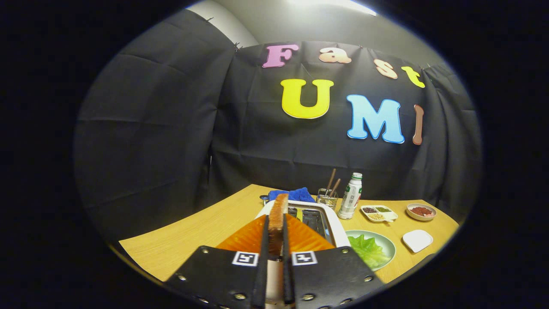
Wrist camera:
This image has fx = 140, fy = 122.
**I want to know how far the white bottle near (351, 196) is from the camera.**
17.2 inches

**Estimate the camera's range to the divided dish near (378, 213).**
17.9 inches

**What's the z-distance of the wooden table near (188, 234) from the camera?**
10.9 inches

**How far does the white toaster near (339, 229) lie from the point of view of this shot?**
6.0 inches

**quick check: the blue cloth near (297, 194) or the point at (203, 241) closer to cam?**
the point at (203, 241)

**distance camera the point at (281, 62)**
30.6 inches

